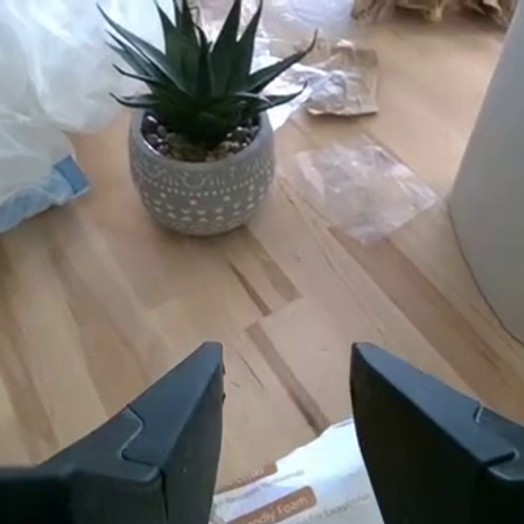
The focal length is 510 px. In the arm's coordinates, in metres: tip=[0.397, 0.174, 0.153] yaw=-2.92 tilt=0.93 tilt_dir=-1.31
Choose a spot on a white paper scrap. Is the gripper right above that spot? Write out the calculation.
White paper scrap: pixel (269, 506)
Where the gripper would land: (287, 497)
Offset right in the picture: about -0.009 m
Offset up in the picture: about -0.004 m
Picture right, in the arm's axes = (cos(yaw), sin(yaw)) = (cos(-2.92), sin(-2.92)) = (-0.976, -0.220)
Picture up, in the arm's axes = (-sin(yaw), cos(yaw)) = (0.220, -0.976)
Move = offset right * picture right + offset up * picture up = -0.009 * (-0.976, -0.220) + (-0.004) * (0.220, -0.976) = (0.008, 0.006) m
Target = tip + move = (0.397, 0.174) + (0.008, 0.006) = (0.405, 0.180) m
Distance to move = sqrt(0.008^2 + 0.006^2) = 0.010 m
Lined up (within 0.02 m)? 0.010 < 0.02, so yes
